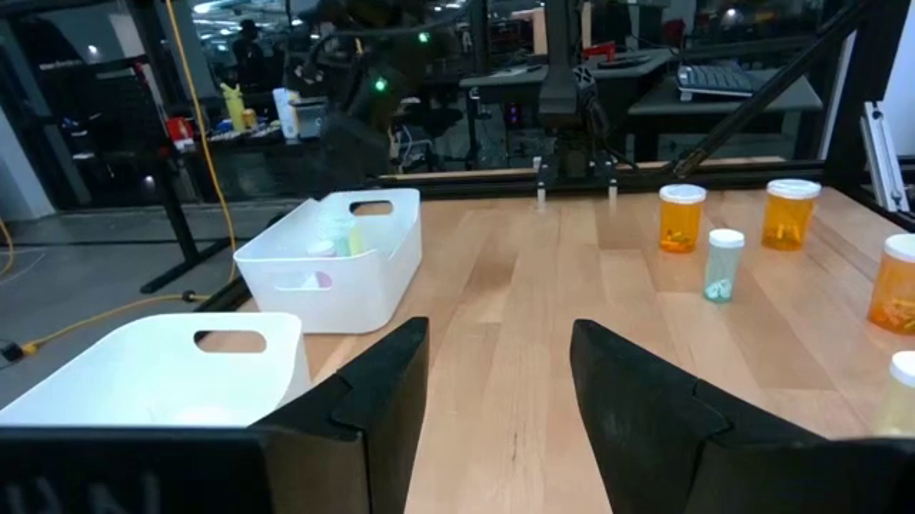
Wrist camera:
The horizontal offset in the image from the tool tip to the pale yellow bottle @ column 894, row 423 is 247 mm to the right.
The gripper's vertical error to the pale yellow bottle @ column 894, row 423, expressed in its own frame, is 128 mm down.
The forward distance from the fingertips along the gripper's axis to the pale yellow bottle @ column 894, row 423 is 128 mm.
